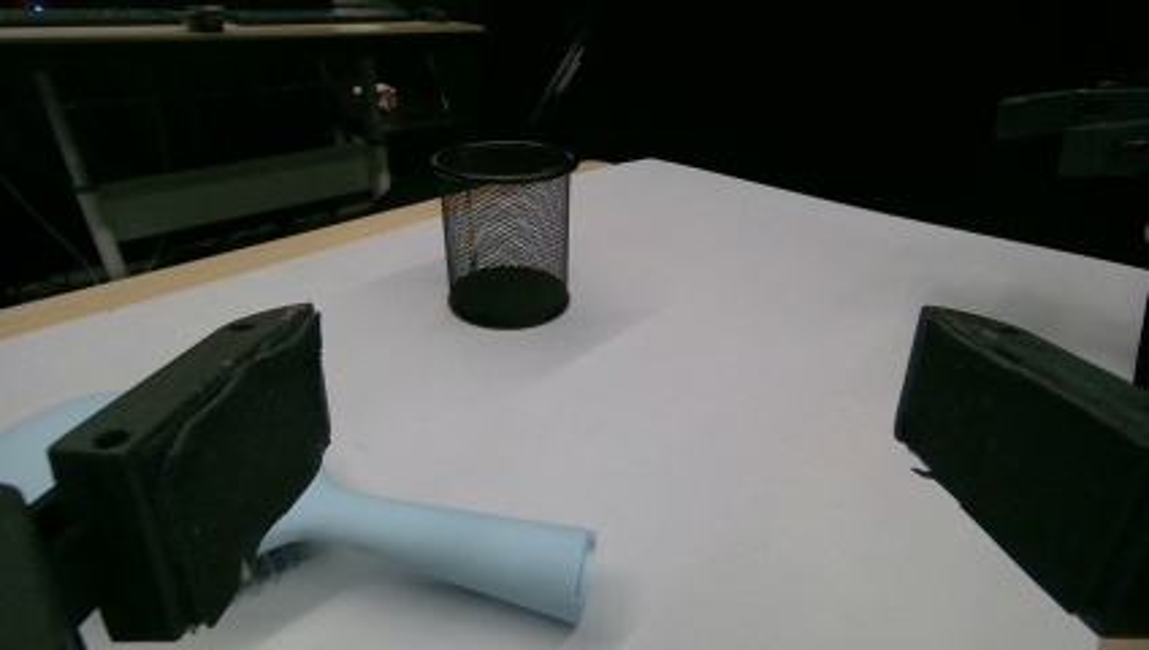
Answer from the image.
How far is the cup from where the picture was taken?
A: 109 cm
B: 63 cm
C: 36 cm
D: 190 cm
C
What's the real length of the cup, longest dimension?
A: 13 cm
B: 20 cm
A
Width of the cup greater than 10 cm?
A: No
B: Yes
A
